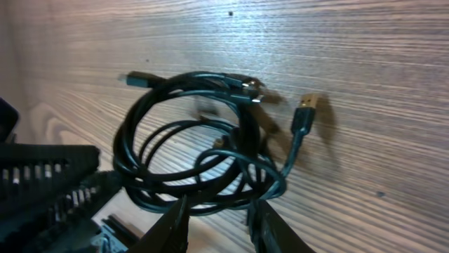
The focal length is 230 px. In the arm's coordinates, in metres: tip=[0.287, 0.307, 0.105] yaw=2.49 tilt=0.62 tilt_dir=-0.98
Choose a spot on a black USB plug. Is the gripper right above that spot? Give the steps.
Black USB plug: at (304, 112)
Going straight down, the gripper lands at: (293, 147)
Offset right in the image ≈ 0.006 m
Offset up in the image ≈ 0.028 m
Image right, in the arm's axes = (cos(yaw), sin(yaw)) = (cos(2.49), sin(2.49)) = (-0.795, 0.606)
Image up, in the arm's axes = (-sin(yaw), cos(yaw)) = (-0.606, -0.795)
Move = offset right × image right + offset up × image up = 0.006 × (-0.795, 0.606) + 0.028 × (-0.606, -0.795) = (-0.022, -0.019) m
Goal = tip + move = (0.287, 0.307) + (-0.022, -0.019) = (0.265, 0.288) m
Length of the move = √((-0.022)² + (-0.019)²) = 0.029 m
Lined up (within 0.02 m)? 0.029 ≥ 0.02, so no
